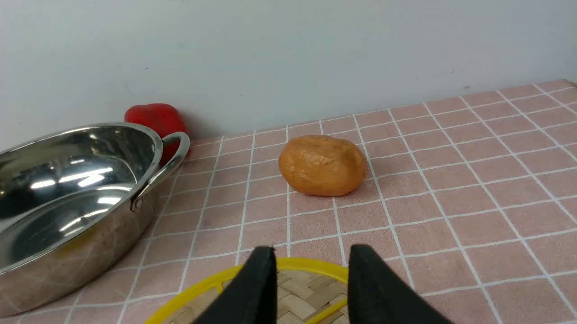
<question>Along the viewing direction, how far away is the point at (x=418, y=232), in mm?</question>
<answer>323 mm</answer>
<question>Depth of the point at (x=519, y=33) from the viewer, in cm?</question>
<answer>47.0 cm</answer>
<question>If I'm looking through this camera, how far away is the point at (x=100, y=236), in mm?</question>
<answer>322 mm</answer>
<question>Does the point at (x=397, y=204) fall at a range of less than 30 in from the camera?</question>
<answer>yep</answer>
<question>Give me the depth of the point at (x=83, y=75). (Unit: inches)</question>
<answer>20.3 in</answer>
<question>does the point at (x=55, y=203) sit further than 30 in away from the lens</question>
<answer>nope</answer>
